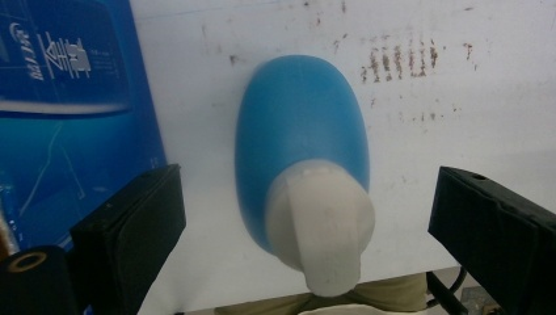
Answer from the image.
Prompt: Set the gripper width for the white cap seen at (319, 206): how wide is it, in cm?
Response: Maybe 3.4 centimetres.

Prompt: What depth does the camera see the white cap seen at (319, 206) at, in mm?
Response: Maybe 79 millimetres.

